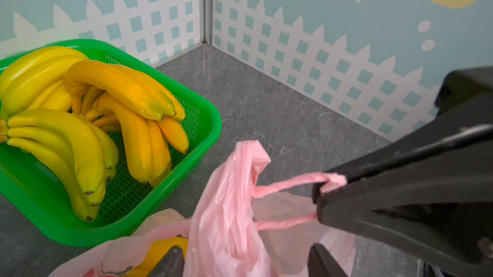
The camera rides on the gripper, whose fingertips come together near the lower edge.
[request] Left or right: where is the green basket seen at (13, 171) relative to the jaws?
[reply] left
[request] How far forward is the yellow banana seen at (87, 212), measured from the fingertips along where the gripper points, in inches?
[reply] 5.9 in
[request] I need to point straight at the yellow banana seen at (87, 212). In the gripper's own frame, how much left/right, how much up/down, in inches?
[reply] 8.3 in to the left / 4.0 in down
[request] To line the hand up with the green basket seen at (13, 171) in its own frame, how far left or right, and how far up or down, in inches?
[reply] 11.4 in to the left / 1.9 in down
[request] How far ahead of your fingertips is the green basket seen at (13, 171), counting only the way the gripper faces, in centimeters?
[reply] 15.8 cm
